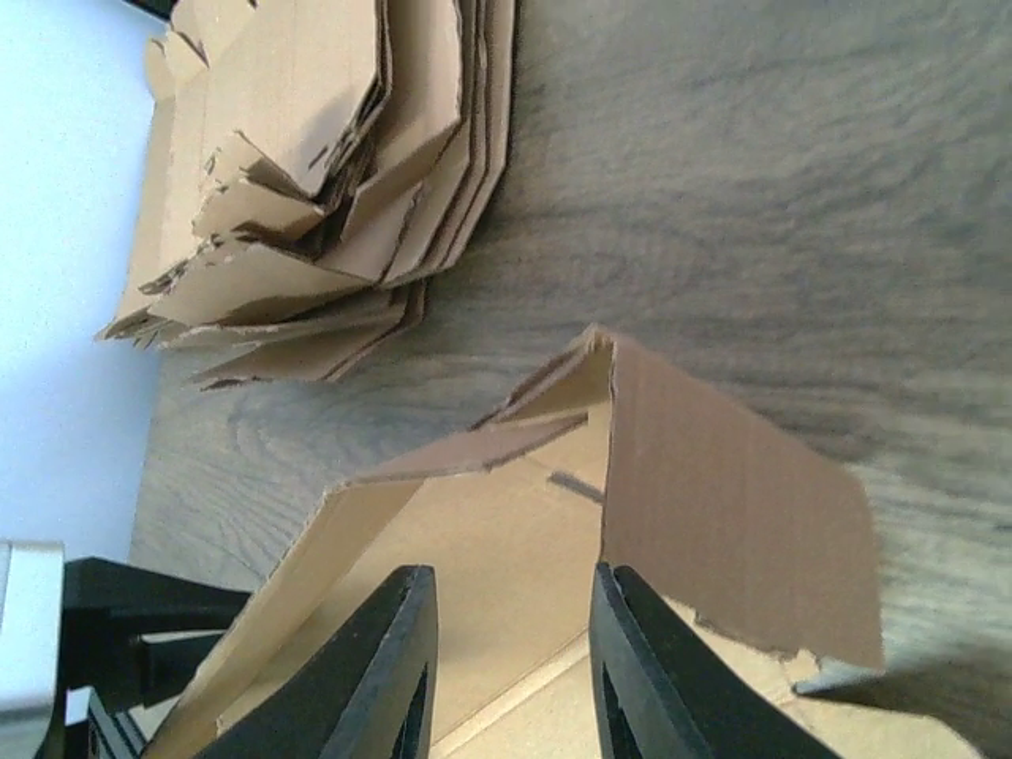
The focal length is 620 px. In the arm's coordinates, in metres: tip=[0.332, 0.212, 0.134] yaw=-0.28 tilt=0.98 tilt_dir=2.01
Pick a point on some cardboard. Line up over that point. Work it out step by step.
Cardboard: pixel (617, 459)
Spot straight below the gripper: (804, 569)
Error right in the picture: about 0.006 m (measured in the arm's xy plane; from this camera angle, the point appears left of the landing spot)
Error up in the picture: about 0.023 m
Picture right, in the arm's axes = (cos(yaw), sin(yaw)) = (cos(-0.28), sin(-0.28)) = (0.961, -0.276)
Picture up, in the arm's axes = (-sin(yaw), cos(yaw)) = (0.276, 0.961)
Move = error right * picture right + error up * picture up = 0.006 * (0.961, -0.276) + 0.023 * (0.276, 0.961) = (0.012, 0.020) m
Goal = tip + move = (0.332, 0.212) + (0.012, 0.020) = (0.344, 0.232) m
Distance to move = sqrt(0.012^2 + 0.020^2) = 0.023 m
Lined up to begin with (within 0.02 m)? 0.023 >= 0.02, so no
